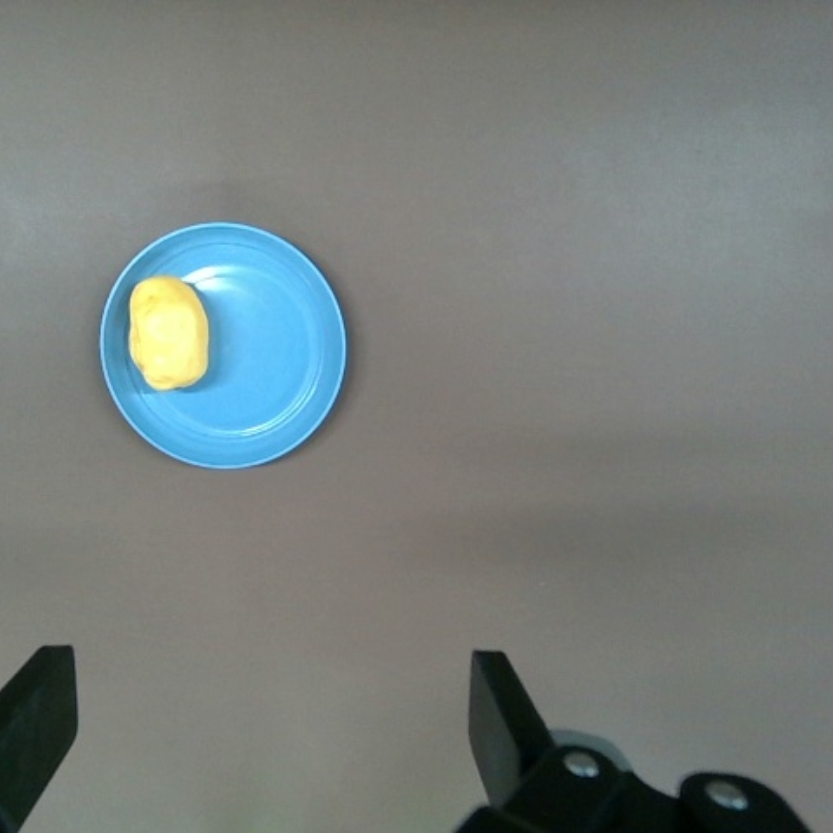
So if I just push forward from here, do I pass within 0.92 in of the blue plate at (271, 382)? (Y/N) N
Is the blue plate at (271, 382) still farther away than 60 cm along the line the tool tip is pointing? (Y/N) N
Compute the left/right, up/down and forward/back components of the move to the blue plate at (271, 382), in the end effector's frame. 1.1 in to the left; 1.7 in up; 16.0 in forward
